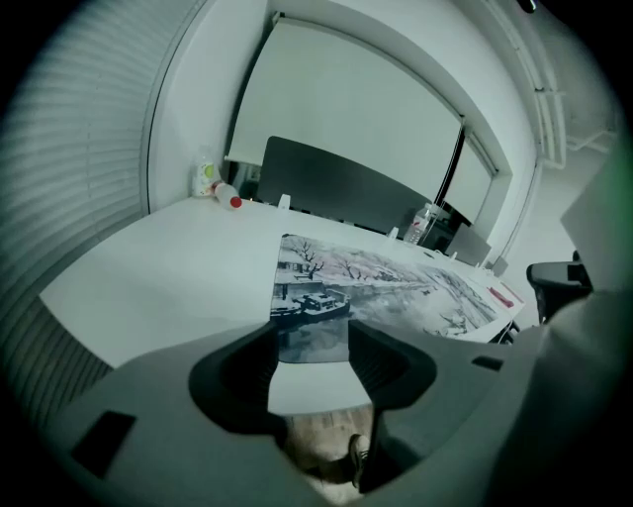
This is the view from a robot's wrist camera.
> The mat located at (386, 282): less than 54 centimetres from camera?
Yes.
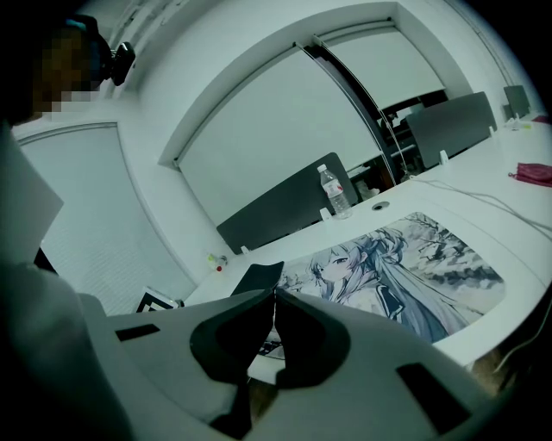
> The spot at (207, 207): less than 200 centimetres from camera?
Yes.
